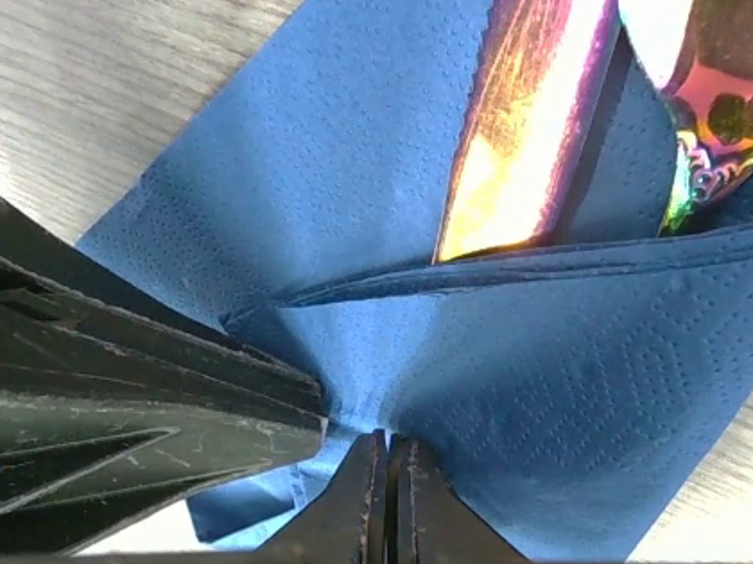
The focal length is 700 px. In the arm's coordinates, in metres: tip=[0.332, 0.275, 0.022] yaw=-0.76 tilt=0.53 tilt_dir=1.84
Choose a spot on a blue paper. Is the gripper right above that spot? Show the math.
Blue paper: pixel (572, 373)
Spot straight below the gripper: (398, 453)
Error right in the image: about 0.033 m
Error up in the image: about 0.033 m
Image right, in the arm's axes = (cos(yaw), sin(yaw)) = (cos(-0.76), sin(-0.76)) = (0.725, -0.689)
Image up, in the arm's axes = (-sin(yaw), cos(yaw)) = (0.689, 0.725)
Move = error right * image right + error up * image up = 0.033 * (0.725, -0.689) + 0.033 * (0.689, 0.725) = (0.047, 0.001) m
Target = tip + move = (0.332, 0.275) + (0.047, 0.001) = (0.379, 0.276) m
Length of the move = sqrt(0.047^2 + 0.001^2) = 0.047 m
Lined up (within 0.02 m)? 0.047 >= 0.02, so no
